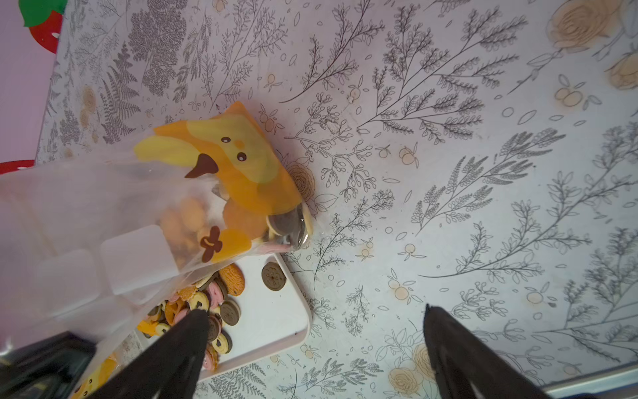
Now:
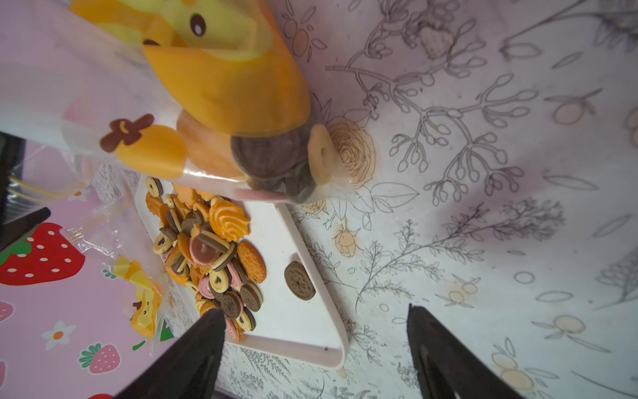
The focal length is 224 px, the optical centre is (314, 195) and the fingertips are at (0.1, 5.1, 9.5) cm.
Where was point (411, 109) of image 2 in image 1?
[327, 155]
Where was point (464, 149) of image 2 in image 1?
[352, 172]
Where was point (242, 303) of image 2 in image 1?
[220, 324]
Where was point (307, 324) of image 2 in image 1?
[279, 315]
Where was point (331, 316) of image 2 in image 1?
[299, 298]
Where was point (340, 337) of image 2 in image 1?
[307, 314]
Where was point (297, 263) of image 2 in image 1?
[271, 263]
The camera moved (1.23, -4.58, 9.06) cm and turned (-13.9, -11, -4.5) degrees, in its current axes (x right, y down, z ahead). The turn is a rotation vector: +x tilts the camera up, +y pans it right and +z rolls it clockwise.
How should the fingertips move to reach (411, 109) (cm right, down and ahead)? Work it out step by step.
Same point in image 1: (327, 155)
Lens distortion: small
Corrected for the turn = (327, 155) rotated by (13.9, 11, 4.5) degrees = (380, 96)
Parallax in x = 380 − 411 = -31 px
Pixels from centre = 380 − 314 = 66 px
Depth = (focal length × move right − pixels from centre × move ahead) / parallax = (224 × 1.23 − 66 × 9.06) / (-31) = (275.52 − 597.96) / (-31) = -322.44 / (-31) = 10.4 cm
Right of the camera ≈ 4.5 cm
Down from the camera ≈ -3.7 cm
From the fingertips = (right, down, depth) − fingertips = (4.5, -3.7, 10.4) − (0.1, 5.1, 9.5) = (4.4, -8.8, 0.9) cm
Would closing now pinch that exact spot? no
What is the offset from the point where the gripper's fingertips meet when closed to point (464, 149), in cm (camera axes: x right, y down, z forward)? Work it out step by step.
Same point in image 1: (352, 172)
Lens distortion: small
Corrected for the turn = (352, 172) rotated by (13.9, 11, 4.5) degrees = (406, 117)
Parallax in x = 406 − 464 = -58 px
Pixels from centre = 406 − 314 = 92 px
Depth = (focal length × move right − pixels from centre × move ahead) / parallax = (224 × 1.23 − 92 × 9.06) / (-58) = (275.52 − 833.52) / (-58) = -558 / (-58) = 9.6 cm
Right of the camera ≈ 6.5 cm
Down from the camera ≈ -1.8 cm
From the fingertips = (right, down, depth) − fingertips = (6.5, -1.8, 9.6) − (0.1, 5.1, 9.5) = (6.4, -6.9, 0.1) cm
Would closing now pinch that exact spot? no
